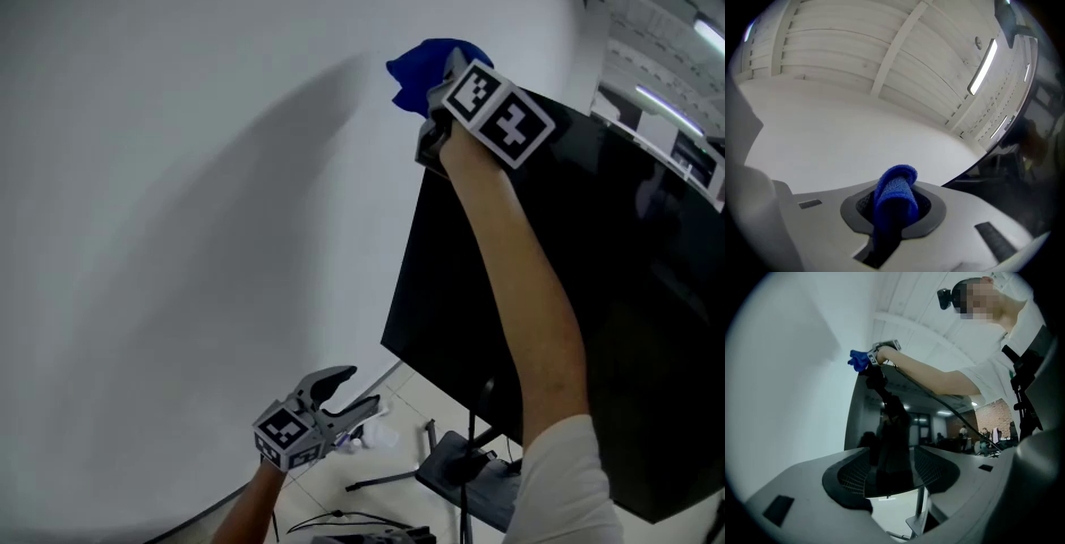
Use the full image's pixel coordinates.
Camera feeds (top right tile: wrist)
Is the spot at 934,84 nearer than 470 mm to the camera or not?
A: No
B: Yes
A
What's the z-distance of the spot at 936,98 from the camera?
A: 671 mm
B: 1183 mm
B
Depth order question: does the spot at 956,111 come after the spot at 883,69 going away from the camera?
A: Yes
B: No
A
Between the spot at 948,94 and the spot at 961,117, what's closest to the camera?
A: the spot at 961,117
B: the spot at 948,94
B
